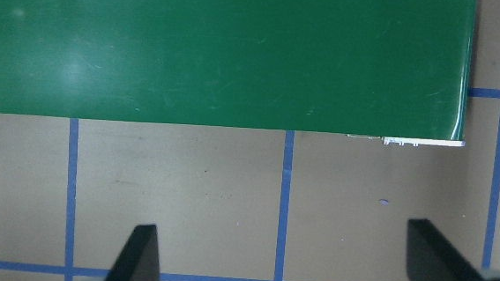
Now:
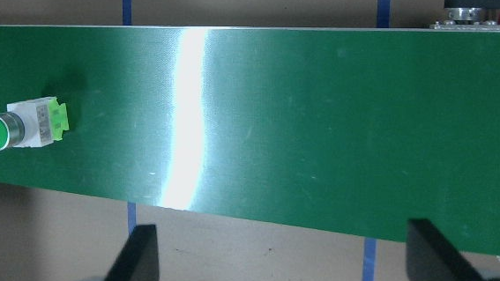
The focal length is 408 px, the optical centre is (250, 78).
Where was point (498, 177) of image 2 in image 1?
[382, 82]
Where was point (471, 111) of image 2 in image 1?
[364, 35]
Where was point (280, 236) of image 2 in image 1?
[215, 158]
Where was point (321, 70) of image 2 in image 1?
[261, 4]
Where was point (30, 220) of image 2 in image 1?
out of view
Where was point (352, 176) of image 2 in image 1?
[282, 86]
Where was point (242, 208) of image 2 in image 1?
[192, 118]
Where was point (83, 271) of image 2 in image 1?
[13, 215]
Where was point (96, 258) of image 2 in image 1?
[30, 199]
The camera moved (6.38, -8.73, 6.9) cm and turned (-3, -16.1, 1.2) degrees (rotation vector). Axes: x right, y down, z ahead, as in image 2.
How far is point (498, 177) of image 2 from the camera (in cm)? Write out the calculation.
In image 1: (382, 82)
Lens distortion: small
Without the rotation = (382, 82) rotated by (3, 16.1, -1.2) degrees = (526, 55)
Parallax in y = 55 − 177 = -122 px
Pixels from centre = 55 − 78 = -23 px
Depth = (focal length × move down − pixels from centre × move ahead) / parallax = (408 × (-8.73) − (-23) × 6.9) / (-122) = (-3561.84 − (-158.7)) / (-122) = -3403.14 / (-122) = 27.9 cm
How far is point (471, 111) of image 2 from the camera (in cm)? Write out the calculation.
In image 1: (364, 35)
Lens distortion: small
Without the rotation = (364, 35) rotated by (3, 16.1, -1.2) degrees = (502, 2)
Parallax in y = 2 − 111 = -109 px
Pixels from centre = 2 − 78 = -76 px
Depth = (focal length × move down − pixels from centre × move ahead) / parallax = (408 × (-8.73) − (-76) × 6.9) / (-109) = (-3561.84 − (-524.4)) / (-109) = -3037.44 / (-109) = 27.9 cm
